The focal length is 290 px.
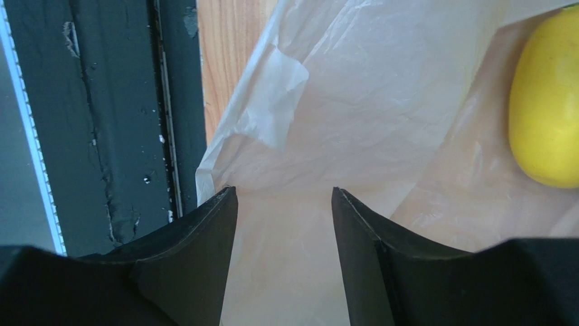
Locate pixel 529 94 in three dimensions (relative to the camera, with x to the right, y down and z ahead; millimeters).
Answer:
(163, -45, 192)

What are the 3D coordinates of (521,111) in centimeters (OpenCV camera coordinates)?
(16.3, -3.5, 19.9)

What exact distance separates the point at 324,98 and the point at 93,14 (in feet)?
0.64

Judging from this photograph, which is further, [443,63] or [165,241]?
[443,63]

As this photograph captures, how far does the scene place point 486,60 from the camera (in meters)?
0.22

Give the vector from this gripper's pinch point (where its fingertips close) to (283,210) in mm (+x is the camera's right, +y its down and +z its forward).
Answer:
(-2, 26, 111)

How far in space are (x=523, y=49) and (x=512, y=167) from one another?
0.301 feet

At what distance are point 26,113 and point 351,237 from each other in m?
0.31

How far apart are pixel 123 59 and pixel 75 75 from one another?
0.04 m

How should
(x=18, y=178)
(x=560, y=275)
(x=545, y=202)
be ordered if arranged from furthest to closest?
(x=18, y=178)
(x=545, y=202)
(x=560, y=275)

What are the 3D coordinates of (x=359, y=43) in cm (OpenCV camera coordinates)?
(5.4, -8.6, 21.2)

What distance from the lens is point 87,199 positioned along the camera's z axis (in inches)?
10.84

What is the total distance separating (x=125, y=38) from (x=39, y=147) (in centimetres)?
13.6

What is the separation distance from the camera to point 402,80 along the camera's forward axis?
0.711 feet

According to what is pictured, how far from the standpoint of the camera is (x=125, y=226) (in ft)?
0.92

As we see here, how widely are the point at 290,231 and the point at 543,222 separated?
21.8 centimetres

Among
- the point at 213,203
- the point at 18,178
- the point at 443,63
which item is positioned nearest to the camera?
the point at 213,203

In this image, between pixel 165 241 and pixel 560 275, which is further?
pixel 165 241

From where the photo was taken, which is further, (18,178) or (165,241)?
(18,178)

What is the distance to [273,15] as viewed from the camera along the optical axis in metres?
0.22

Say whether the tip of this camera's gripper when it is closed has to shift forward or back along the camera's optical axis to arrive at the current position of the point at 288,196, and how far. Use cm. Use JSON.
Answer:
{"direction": "forward", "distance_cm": 10.4}

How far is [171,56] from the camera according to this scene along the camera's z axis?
24.1 cm

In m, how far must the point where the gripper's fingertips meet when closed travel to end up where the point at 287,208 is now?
0.11

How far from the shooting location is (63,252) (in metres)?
0.30

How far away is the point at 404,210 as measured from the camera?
0.841 feet

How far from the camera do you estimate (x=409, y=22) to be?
0.21m

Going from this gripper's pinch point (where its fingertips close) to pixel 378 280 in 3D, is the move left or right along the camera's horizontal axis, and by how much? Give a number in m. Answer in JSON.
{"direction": "right", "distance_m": 0.025}
